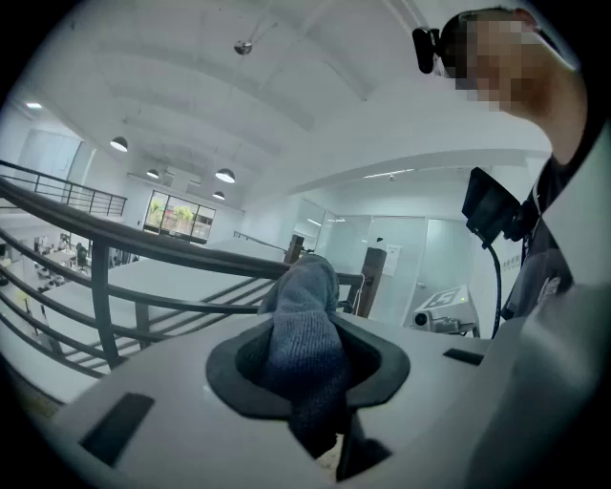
Tell me how far into the scene the point at (349,176) sits, measured from the camera.
Answer: 5.7ft, roughly.
Find the distance between the point at (349,176) and the point at (422,130).
Answer: 3.3ft
Camera-to-point at (422,130) range?
Answer: The depth is 3.2ft.
